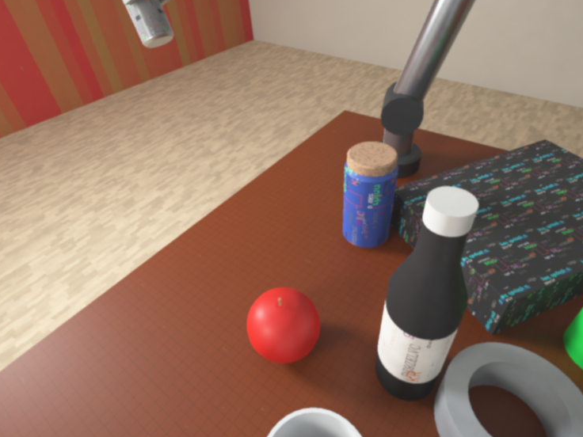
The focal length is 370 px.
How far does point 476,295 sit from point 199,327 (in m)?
0.323

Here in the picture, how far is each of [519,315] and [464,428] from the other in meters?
0.161

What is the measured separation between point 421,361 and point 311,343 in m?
0.108

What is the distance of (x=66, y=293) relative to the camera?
1.619 metres

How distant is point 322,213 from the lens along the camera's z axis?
58.2 centimetres

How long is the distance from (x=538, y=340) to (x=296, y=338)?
0.871 ft

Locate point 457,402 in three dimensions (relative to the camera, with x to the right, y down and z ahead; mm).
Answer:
(141, 157, 318)

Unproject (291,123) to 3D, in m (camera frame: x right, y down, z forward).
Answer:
(-0.004, -0.687, 2.642)

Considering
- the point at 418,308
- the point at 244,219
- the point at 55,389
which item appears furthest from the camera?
the point at 244,219

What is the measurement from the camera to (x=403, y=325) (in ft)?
0.958

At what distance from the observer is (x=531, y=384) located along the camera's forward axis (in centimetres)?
34.2

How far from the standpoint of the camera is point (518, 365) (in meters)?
0.338

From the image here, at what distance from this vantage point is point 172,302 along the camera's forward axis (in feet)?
1.557

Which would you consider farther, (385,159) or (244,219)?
(244,219)

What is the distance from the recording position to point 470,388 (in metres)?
0.372

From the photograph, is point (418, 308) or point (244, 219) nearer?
point (418, 308)

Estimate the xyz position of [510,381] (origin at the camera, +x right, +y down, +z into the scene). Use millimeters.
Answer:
(209, 155, 357)

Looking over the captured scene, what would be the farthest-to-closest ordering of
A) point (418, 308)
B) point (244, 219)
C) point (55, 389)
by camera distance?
point (244, 219) → point (55, 389) → point (418, 308)

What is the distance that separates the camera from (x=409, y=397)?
1.186 feet

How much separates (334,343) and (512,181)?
332 mm

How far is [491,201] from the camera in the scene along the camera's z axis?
48.3cm

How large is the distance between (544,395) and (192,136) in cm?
257.6
